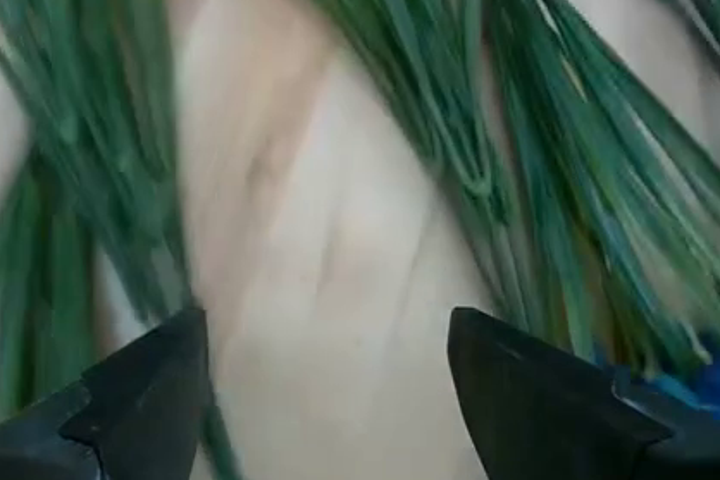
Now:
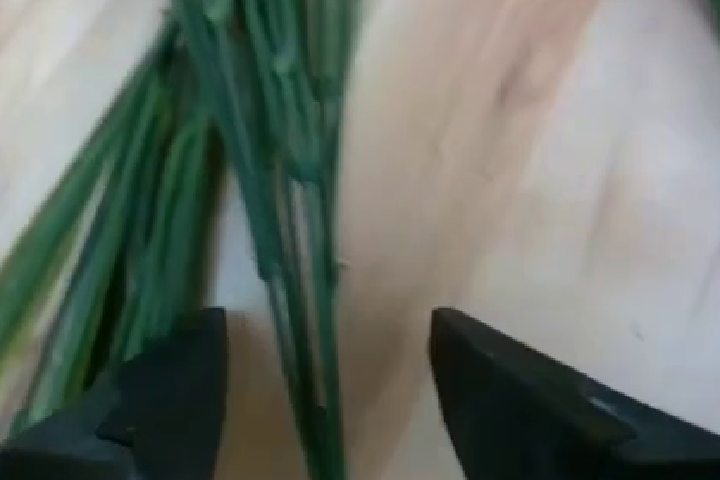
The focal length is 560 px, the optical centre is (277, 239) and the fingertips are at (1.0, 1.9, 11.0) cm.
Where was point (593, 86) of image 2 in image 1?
[316, 164]
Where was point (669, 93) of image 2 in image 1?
[366, 164]
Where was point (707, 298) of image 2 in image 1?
[403, 312]
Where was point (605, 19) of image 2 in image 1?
[321, 116]
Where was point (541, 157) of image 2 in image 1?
[282, 218]
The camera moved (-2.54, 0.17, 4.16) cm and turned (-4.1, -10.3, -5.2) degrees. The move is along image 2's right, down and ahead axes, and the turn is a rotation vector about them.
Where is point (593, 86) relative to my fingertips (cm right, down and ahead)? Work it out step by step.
In image 1: (316, 164)
Lens distortion: small
Corrected for the turn = (316, 164) rotated by (4.1, 10.3, 5.2) degrees = (430, 128)
Shift in x = 430 − 593 = -163 px
Pixels from centre = 430 − 277 = 153 px
Depth = (focal length × move right − pixels from centre × move ahead) ÷ shift = (560 × (-2.54) − 153 × 4.16) ÷ (-163) = (-1422.4 − 636.48) ÷ (-163) = -2058.88 ÷ (-163) = 12.6 cm
Right of the camera = (x − centre x) × depth ÷ focal length = (593 − 277) × 12.6 ÷ 560 = 7.1 cm
Down from the camera = (y − centre y) × depth ÷ focal length = (86 − 239) × 12.6 ÷ 560 = -3.4 cm
From the fingertips = (right, down, depth) − fingertips = (7.1, -3.4, 12.6) − (1.0, 1.9, 11.0) = (6.1, -5.3, 1.6) cm
Is that point where the fingertips would close? no
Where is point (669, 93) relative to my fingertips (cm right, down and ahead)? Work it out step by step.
In image 1: (366, 164)
Lens distortion: small
Corrected for the turn = (366, 164) rotated by (4.1, 10.3, 5.2) degrees = (484, 132)
Shift in x = 484 − 669 = -185 px
Pixels from centre = 484 − 277 = 207 px
Depth = (focal length × move right − pixels from centre × move ahead) ÷ shift = (560 × (-2.54) − 207 × 4.16) ÷ (-185) = (-1422.4 − 861.12) ÷ (-185) = -2283.52 ÷ (-185) = 12.3 cm
Right of the camera = (x − centre x) × depth ÷ focal length = (669 − 277) × 12.3 ÷ 560 = 8.6 cm
Down from the camera = (y − centre y) × depth ÷ focal length = (93 − 239) × 12.3 ÷ 560 = -3.2 cm
From the fingertips = (right, down, depth) − fingertips = (8.6, -3.2, 12.3) − (1.0, 1.9, 11.0) = (7.6, -5.1, 1.3) cm
Is that point where the fingertips would close? no
